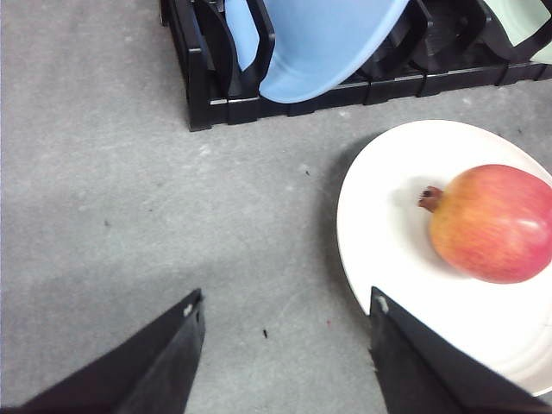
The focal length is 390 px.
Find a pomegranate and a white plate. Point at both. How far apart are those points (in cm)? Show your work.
Pomegranate: pixel (492, 219), depth ≈ 23.1 cm
White plate: pixel (498, 323), depth ≈ 28.3 cm
Difference across the image ≈ 8.3 cm
Depth difference = 28.3 − 23.1 = 5.2 cm
Distance = √(difference across the image² + depth difference²) = √(8.3² + 5.2²) = 9.8 cm
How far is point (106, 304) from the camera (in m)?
0.240
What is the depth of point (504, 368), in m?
0.265
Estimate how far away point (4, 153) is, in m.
0.266
